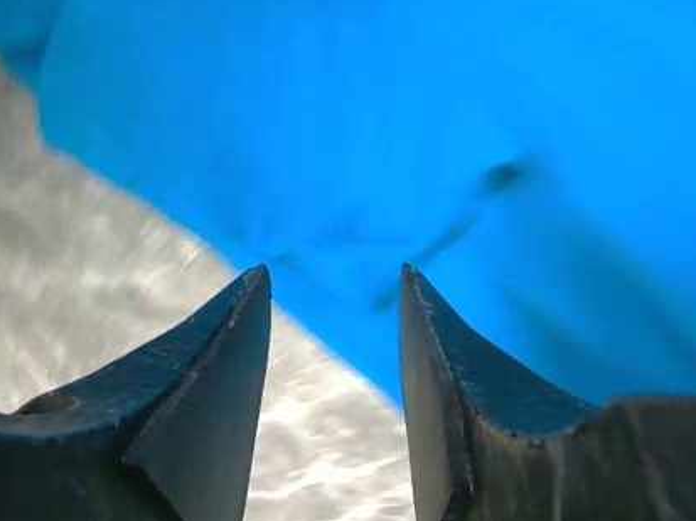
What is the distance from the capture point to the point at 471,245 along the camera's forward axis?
0.210 m

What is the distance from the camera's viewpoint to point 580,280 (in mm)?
199

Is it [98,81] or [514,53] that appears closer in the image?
[514,53]

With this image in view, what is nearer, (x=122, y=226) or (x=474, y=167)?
(x=474, y=167)

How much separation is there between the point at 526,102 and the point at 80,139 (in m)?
0.166

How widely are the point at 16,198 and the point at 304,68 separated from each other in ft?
0.499

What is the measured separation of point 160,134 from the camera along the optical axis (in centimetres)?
24.1

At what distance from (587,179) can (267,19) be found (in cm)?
11.6

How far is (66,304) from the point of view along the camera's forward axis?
0.286 metres

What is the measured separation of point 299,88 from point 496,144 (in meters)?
0.068

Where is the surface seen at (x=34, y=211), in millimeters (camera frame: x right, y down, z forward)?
(-135, -21, 284)

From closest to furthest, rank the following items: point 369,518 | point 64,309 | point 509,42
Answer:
point 509,42 < point 369,518 < point 64,309

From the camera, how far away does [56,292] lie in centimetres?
28.7

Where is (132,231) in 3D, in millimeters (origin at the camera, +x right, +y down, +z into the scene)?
(-87, -12, 267)

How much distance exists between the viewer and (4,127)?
0.283 metres

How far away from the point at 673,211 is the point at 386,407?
0.377 feet

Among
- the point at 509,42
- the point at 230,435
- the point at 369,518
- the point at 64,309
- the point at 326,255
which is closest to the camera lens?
the point at 230,435

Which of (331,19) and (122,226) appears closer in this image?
(331,19)

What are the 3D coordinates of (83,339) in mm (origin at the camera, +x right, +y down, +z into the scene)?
(-113, 33, 286)

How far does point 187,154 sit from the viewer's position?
23.9 centimetres

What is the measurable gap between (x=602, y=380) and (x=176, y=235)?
16.1 cm

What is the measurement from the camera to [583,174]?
0.632ft

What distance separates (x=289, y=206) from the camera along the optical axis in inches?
9.05
